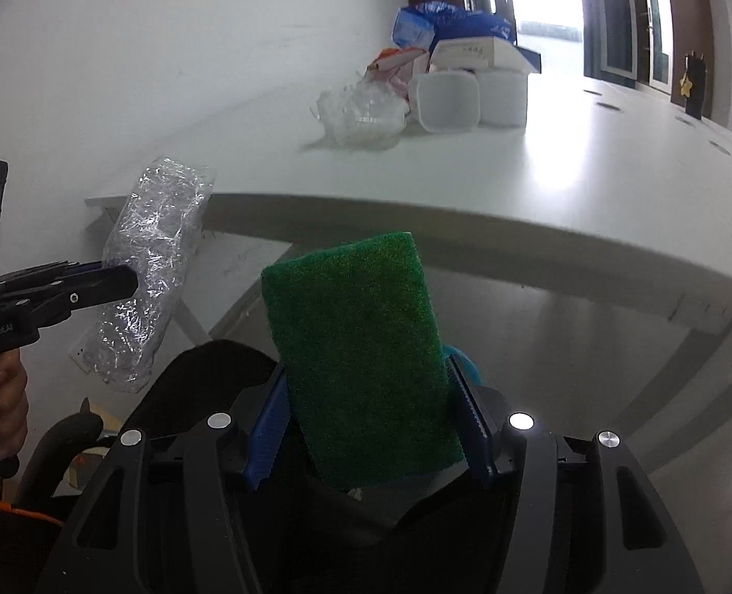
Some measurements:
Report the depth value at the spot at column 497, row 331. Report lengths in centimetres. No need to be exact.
93 cm
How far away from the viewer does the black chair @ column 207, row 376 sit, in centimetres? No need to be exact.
36 cm
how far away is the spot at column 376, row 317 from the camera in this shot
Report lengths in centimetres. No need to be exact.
10 cm
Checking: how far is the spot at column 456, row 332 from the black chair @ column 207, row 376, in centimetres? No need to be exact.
77 cm
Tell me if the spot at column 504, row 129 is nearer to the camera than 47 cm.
yes
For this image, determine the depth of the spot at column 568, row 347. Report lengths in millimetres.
826 mm
